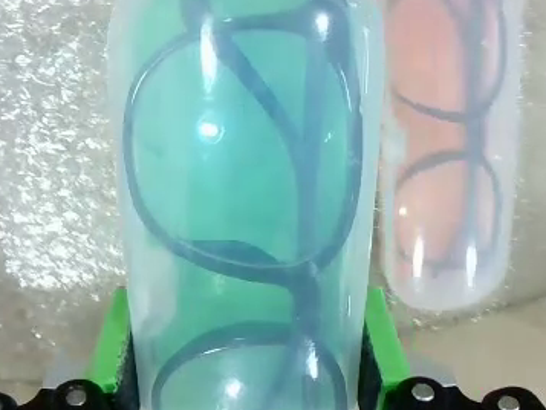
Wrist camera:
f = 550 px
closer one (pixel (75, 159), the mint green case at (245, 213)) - the mint green case at (245, 213)
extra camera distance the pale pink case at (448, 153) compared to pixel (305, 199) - 4.5 inches
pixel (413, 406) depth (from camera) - 3.9 inches
